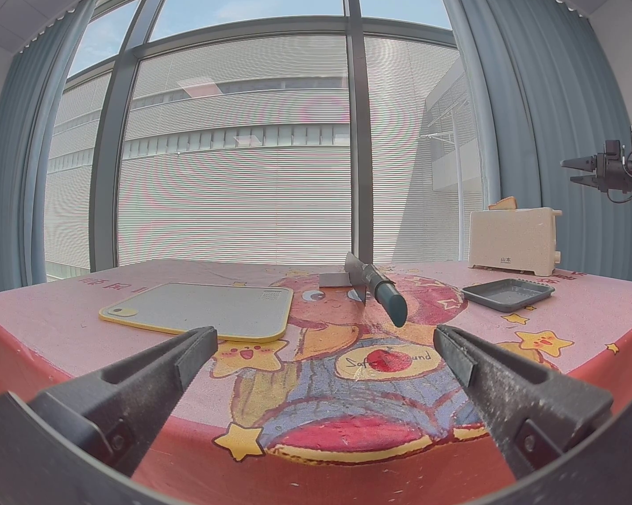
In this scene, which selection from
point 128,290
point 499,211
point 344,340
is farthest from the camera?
point 499,211

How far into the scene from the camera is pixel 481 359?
2.70 inches

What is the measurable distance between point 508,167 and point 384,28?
0.865 m

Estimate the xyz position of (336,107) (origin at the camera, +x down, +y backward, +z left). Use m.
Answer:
(-0.626, -0.878, -0.088)

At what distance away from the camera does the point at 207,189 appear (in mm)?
941

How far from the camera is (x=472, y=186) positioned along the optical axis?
925 mm

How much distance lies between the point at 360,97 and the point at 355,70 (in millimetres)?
130

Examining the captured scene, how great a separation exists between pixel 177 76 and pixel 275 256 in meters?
1.060

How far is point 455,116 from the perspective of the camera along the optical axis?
866 millimetres

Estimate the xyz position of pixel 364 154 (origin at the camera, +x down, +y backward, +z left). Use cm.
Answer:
(-34.9, -77.0, -17.7)

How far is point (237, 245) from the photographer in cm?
97.4

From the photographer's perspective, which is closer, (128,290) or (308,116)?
(128,290)

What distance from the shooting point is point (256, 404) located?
12.1 cm

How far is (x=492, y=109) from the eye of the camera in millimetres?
620

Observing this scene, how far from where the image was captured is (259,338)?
195mm

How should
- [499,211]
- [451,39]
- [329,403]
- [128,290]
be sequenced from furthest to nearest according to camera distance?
[451,39] > [499,211] > [128,290] > [329,403]

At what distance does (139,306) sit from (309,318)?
20.3cm

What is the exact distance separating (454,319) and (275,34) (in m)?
1.318

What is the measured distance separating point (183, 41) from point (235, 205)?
97.5 cm

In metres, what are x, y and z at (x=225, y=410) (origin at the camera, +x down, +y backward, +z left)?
(0.089, -0.113, 0.049)

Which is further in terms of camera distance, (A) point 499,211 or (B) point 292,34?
(B) point 292,34

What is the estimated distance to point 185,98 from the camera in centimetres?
88.1

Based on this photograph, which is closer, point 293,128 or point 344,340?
point 344,340
